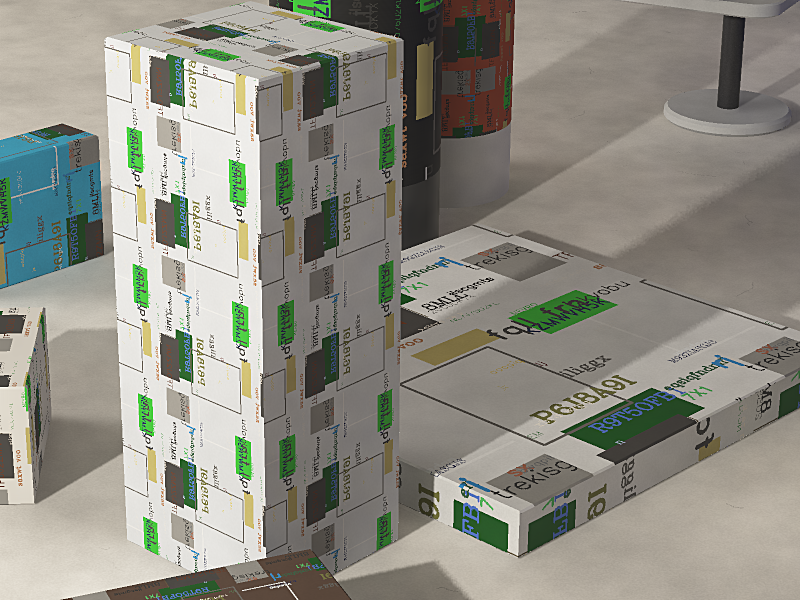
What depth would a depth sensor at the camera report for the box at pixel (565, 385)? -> About 873 millimetres.
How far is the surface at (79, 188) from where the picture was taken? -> About 1037 millimetres.
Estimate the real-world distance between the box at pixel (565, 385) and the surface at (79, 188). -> About 297 millimetres.
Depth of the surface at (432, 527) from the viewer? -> About 799 millimetres.
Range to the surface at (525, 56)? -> About 1414 millimetres.
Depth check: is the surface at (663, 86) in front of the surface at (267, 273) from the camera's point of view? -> No.
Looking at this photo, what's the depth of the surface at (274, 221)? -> About 689 millimetres.
